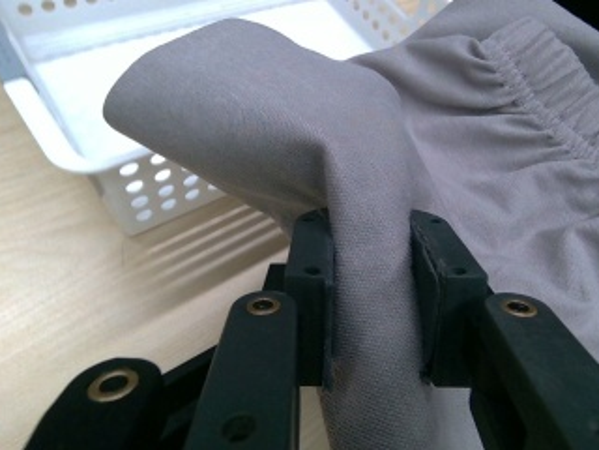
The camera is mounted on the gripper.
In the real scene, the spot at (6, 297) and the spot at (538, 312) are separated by 0.258 m, point to point.
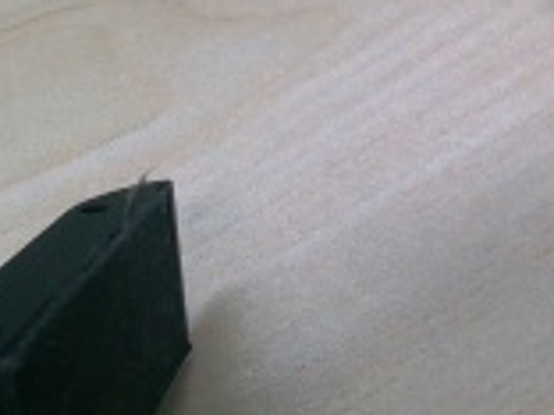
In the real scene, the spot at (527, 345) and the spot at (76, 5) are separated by 0.093 m, point to point.
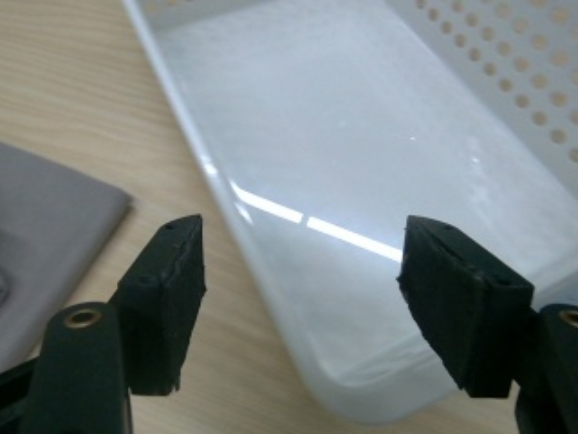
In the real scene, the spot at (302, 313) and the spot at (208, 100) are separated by 0.152 m, point to point.
